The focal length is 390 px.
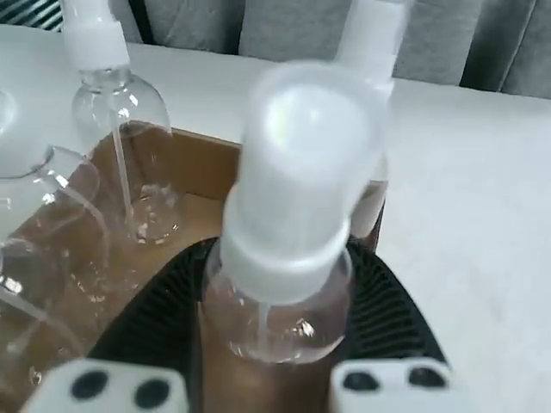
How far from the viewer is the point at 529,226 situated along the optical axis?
0.273 metres

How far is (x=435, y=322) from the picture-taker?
0.219 meters

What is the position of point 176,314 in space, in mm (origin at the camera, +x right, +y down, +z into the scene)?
(-27, 27, 98)

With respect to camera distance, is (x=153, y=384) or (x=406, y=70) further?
(x=406, y=70)

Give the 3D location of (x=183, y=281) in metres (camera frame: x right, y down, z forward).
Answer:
(-0.028, 0.021, 0.109)

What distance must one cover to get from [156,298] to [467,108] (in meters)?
0.357

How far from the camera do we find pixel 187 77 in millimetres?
385

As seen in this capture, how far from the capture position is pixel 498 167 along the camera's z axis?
1.032 ft

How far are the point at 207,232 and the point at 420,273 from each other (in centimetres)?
13.7

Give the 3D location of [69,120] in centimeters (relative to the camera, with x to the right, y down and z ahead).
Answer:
(-18.6, -7.5, 34.1)

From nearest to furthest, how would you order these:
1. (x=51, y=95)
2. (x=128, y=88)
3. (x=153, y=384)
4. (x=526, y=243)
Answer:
(x=153, y=384)
(x=128, y=88)
(x=526, y=243)
(x=51, y=95)

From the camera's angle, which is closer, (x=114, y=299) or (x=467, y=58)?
(x=114, y=299)

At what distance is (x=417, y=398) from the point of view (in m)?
0.070

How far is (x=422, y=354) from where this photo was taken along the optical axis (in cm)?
8.3

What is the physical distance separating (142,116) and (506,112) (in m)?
0.332

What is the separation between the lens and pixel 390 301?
0.330 ft

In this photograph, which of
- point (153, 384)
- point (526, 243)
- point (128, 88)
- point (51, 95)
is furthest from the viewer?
point (51, 95)

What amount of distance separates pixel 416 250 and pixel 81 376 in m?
0.219

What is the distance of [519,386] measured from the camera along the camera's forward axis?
0.647ft

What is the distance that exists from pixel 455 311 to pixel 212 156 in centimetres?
16.8

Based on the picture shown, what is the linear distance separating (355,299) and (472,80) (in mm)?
351

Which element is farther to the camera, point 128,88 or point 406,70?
point 406,70

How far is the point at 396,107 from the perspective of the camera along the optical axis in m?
0.369
